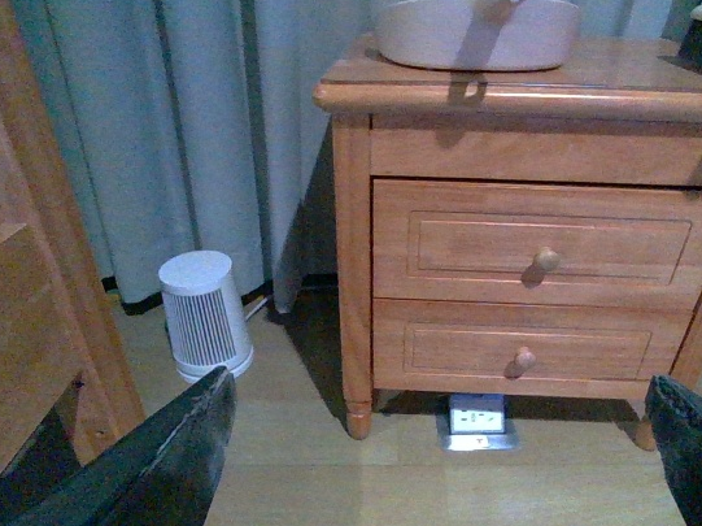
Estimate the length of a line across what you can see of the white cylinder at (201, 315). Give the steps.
Physical size: about 11.3 cm
Opposite edges: (167, 323), (241, 308)
Size in the image = sqrt((241 - 167)^2 + (323 - 308)^2) = 76 px
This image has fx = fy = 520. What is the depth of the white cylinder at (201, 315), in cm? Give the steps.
Depth = focal length * physical size / size in the image = 520 * 11.3 / 76 = 77.3 cm
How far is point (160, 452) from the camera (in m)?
0.07
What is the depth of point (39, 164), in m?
0.42
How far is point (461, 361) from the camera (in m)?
0.66
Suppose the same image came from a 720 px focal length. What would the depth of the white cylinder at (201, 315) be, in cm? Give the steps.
Depth = focal length * physical size / size in the image = 720 * 11.3 / 76 = 107.1 cm
